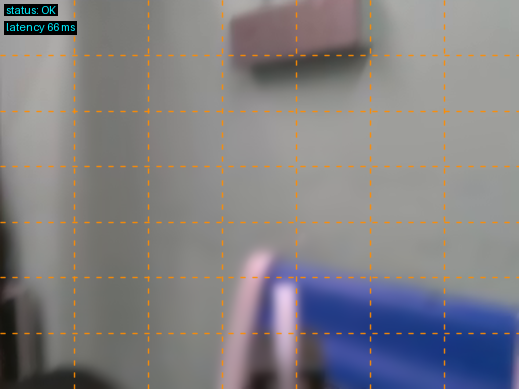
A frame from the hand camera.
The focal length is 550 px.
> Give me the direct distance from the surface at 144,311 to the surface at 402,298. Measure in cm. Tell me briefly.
The estimated distance from the surface at 402,298 to the surface at 144,311 is 102.0 centimetres.
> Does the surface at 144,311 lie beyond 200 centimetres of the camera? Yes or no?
No.
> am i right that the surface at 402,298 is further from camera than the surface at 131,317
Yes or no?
No.
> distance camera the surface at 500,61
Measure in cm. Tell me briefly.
The camera is separated from the surface at 500,61 by 64.2 centimetres.
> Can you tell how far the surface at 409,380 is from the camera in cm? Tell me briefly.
The z-distance from the camera to the surface at 409,380 is 32.0 centimetres.
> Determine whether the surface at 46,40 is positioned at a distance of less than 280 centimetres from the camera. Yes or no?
Yes.
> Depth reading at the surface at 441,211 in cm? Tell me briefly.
The estimated depth of the surface at 441,211 from the camera is 71.7 centimetres.
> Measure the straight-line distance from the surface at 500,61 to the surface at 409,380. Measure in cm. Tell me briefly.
The surface at 500,61 and the surface at 409,380 sit about 46.4 centimetres from each other.
